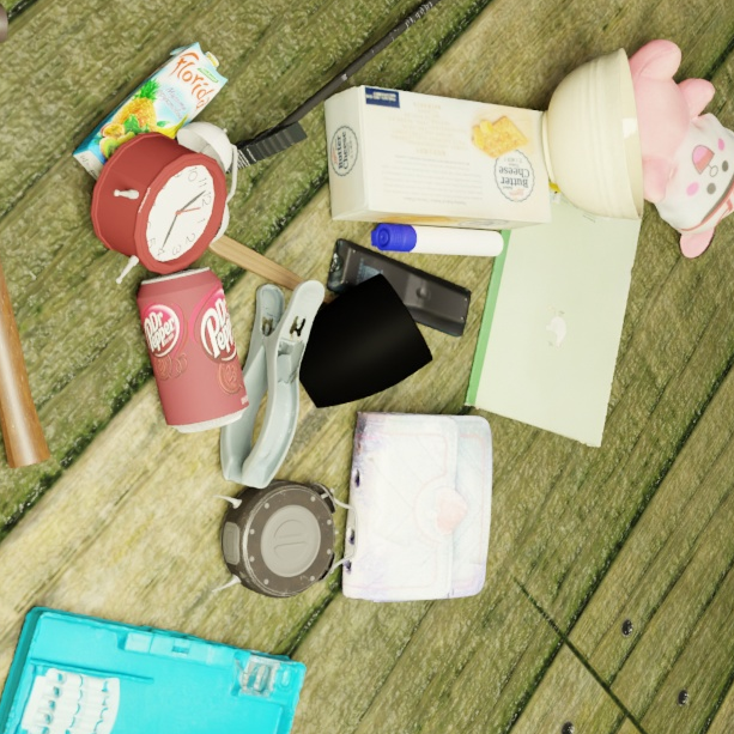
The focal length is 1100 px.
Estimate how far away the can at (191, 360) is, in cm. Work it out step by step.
Opposite edges: (173, 273), (211, 428)
Actual span ≈ 11.8 cm
Span in the image = √((211 − 173)² + (428 − 273)²) = 160 px
Distance from the camera = focal length × actual span ÷ span in the image = 1100 × 11.8 ÷ 160 = 81.1 cm
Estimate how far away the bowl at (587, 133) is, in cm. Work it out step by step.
Opposite edges: (606, 54), (619, 218)
Actual span ≈ 14.8 cm
Span in the image = √((619 − 606)² + (218 − 54)²) = 165 px
Distance from the camera = focal length × actual span ÷ span in the image = 1100 × 14.8 ÷ 165 = 98.7 cm
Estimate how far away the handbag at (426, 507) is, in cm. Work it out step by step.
Opposite edges: (416, 414), (416, 600)
Actual span ≈ 15.9 cm
Span in the image = 600 − 414 = 186 px
Distance from the camera = focal length × actual span ÷ span in the image = 1100 × 15.9 ÷ 186 = 94.0 cm
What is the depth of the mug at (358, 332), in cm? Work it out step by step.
Opposite edges: (298, 379), (412, 316)
Actual span ≈ 10.5 cm
Span in the image = √((412 − 298)² + (379 − 316)²) = 130 px
Distance from the camera = focal length × actual span ÷ span in the image = 1100 × 10.5 ÷ 130 = 88.8 cm
